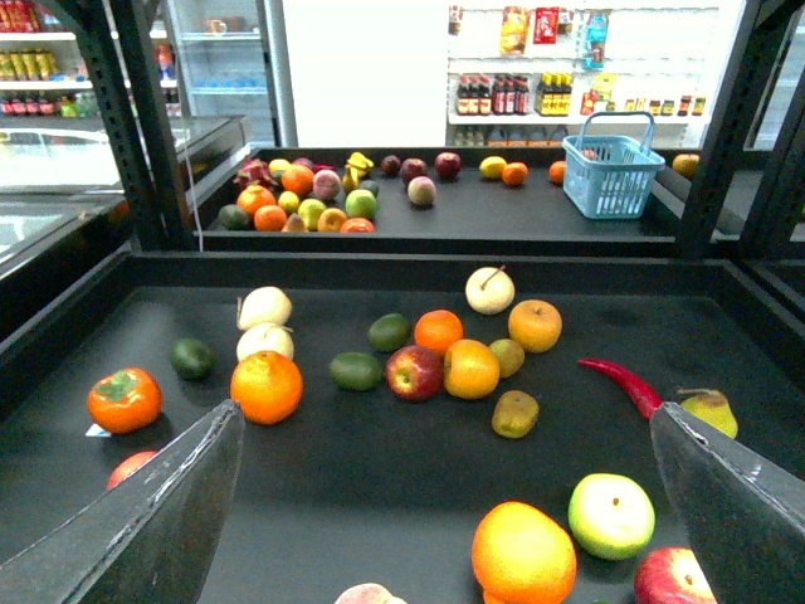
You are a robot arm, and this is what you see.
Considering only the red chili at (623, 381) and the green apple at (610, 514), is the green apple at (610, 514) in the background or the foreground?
the foreground
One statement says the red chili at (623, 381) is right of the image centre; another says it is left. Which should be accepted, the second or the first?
the first
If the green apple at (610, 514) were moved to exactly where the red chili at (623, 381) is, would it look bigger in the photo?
no
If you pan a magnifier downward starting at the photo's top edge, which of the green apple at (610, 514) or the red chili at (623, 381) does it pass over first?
the red chili
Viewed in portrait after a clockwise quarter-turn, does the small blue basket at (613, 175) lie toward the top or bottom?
bottom
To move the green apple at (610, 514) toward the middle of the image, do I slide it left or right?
left
